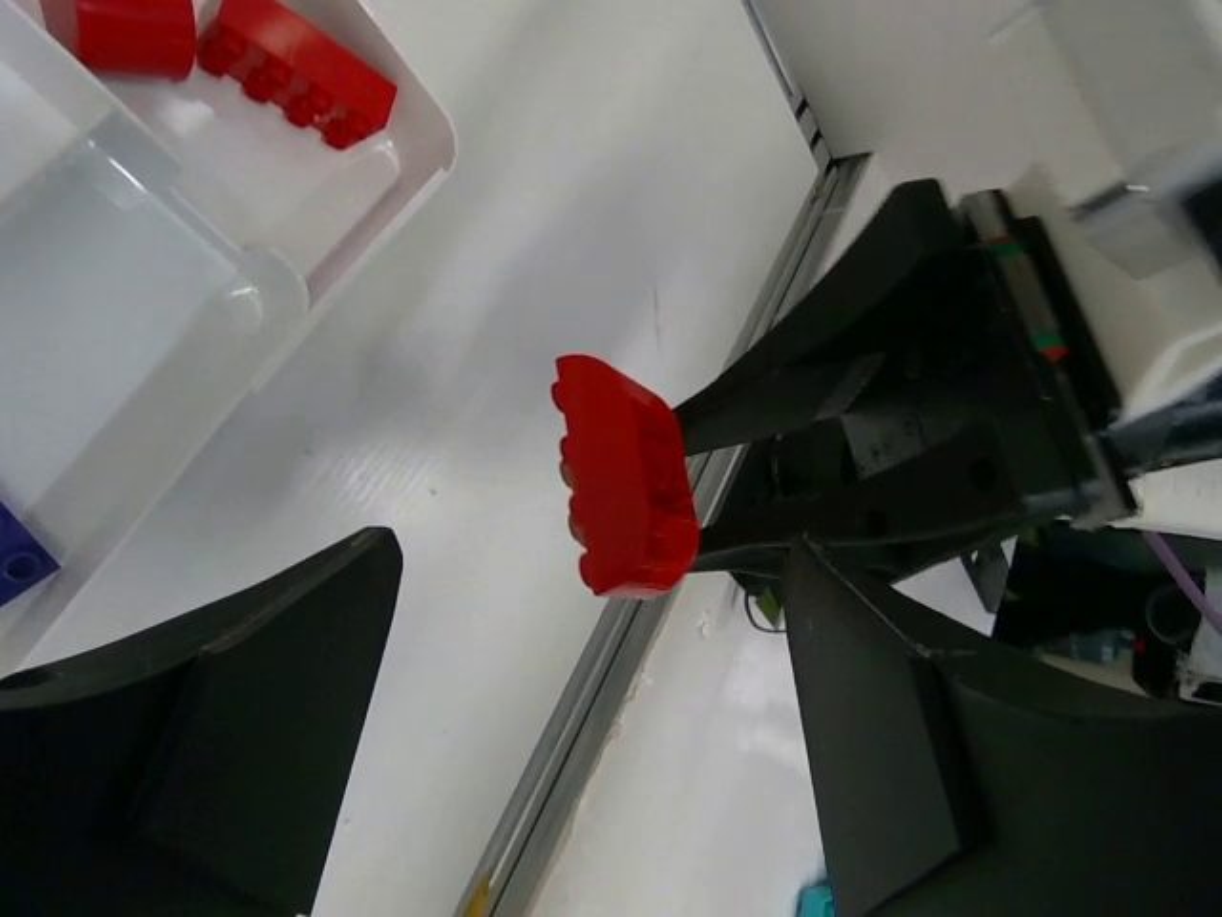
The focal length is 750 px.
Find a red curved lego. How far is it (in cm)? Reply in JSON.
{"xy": [621, 449], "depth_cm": 18.5}
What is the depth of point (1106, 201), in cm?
11.0
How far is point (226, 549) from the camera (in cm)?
28.4
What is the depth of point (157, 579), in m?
0.267
